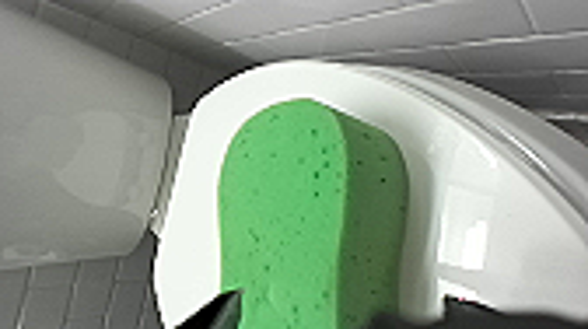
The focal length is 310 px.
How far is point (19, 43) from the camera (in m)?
0.395
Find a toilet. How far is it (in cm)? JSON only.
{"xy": [495, 250], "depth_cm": 15.1}
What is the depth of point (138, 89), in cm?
50.4
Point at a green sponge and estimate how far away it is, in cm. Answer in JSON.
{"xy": [313, 190], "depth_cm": 15.8}
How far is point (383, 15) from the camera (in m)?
0.290
